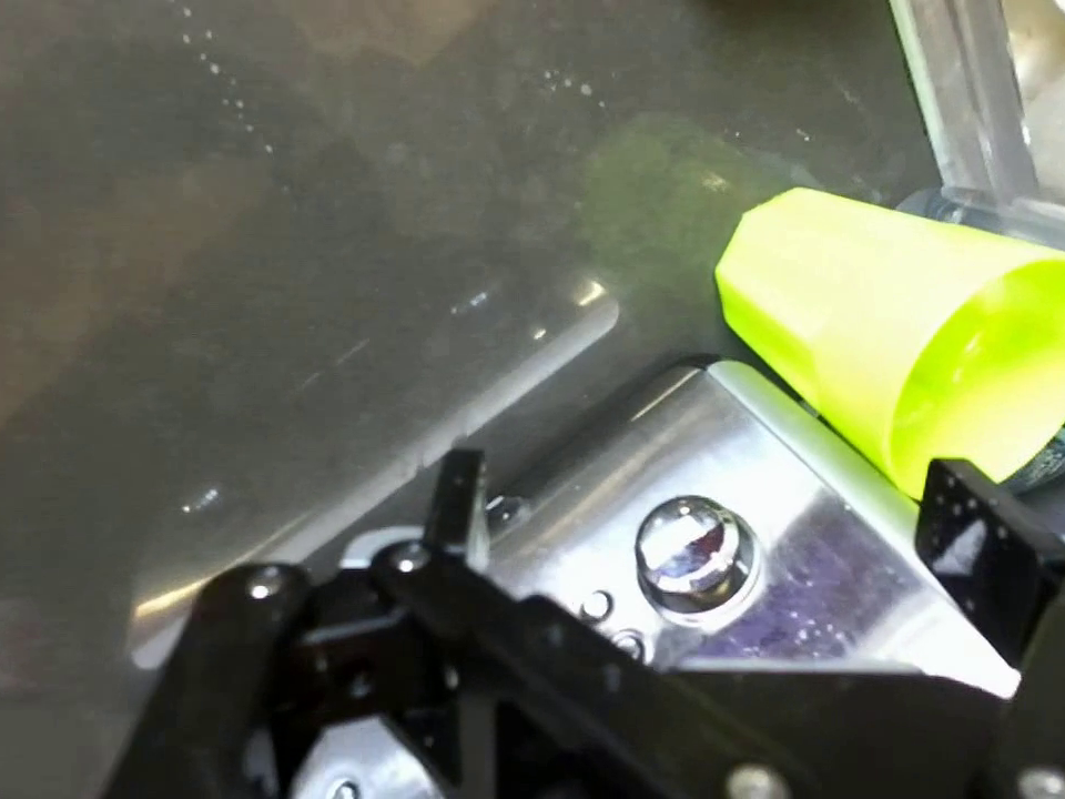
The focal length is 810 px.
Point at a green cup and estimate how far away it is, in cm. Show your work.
Location: (923, 320)
Opposite edges: (870, 459), (929, 220)
Apparent span = sqrt((929 - 870)^2 + (459 - 220)^2) = 246 px
Real span ≈ 7.8 cm
Depth = focal length * real span / apparent span = 810 * 7.8 / 246 = 25.7 cm
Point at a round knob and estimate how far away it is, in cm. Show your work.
Location: (696, 547)
Opposite edges: (636, 554), (753, 554)
Apparent span = 753 - 636 = 117 px
Real span ≈ 3.6 cm
Depth = focal length * real span / apparent span = 810 * 3.6 / 117 = 24.9 cm
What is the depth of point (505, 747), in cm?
9.9
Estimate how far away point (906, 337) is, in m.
0.24
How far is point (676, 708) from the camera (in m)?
0.08
